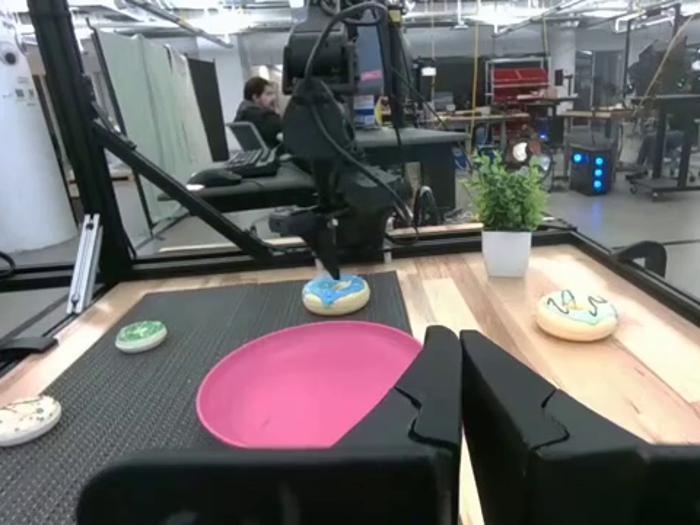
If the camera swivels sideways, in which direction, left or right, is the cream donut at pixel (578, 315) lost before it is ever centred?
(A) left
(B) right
A
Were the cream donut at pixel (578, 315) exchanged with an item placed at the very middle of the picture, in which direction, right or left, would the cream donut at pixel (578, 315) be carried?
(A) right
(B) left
B
